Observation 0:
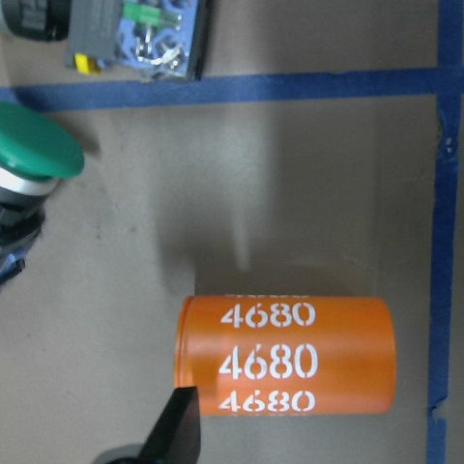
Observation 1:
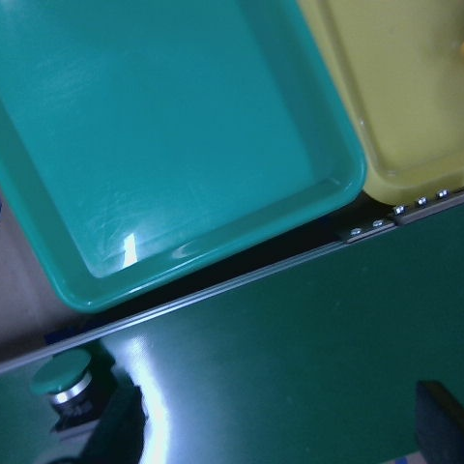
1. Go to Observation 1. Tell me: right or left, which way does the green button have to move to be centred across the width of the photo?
right
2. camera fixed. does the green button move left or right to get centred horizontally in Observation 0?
right
